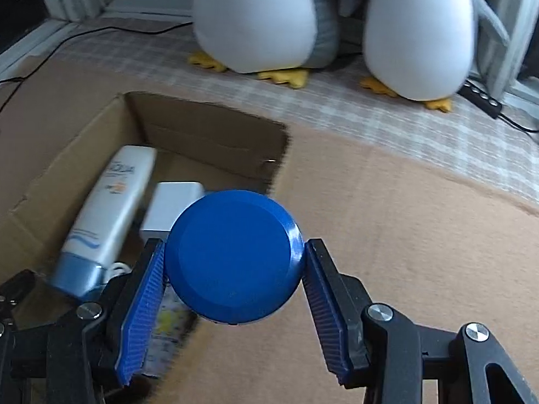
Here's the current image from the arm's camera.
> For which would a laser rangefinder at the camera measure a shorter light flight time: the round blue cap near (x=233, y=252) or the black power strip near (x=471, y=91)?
The round blue cap.
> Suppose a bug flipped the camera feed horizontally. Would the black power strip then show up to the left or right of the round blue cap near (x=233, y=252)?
Left.
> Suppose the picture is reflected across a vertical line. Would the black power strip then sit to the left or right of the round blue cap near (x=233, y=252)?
Left.
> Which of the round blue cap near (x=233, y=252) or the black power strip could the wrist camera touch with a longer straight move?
The black power strip.
